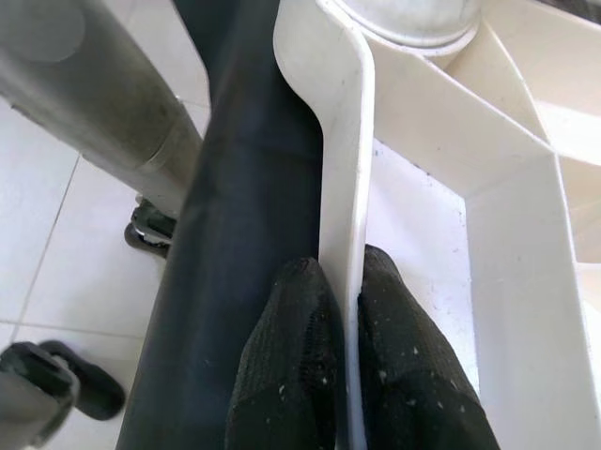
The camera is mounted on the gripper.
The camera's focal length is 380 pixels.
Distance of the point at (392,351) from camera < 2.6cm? no
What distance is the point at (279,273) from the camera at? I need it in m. about 0.080m
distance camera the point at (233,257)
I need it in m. about 0.113m
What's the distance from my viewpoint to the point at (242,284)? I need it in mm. about 111mm
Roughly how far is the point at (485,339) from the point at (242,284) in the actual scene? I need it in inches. about 3.9in
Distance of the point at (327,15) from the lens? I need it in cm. about 9.9cm
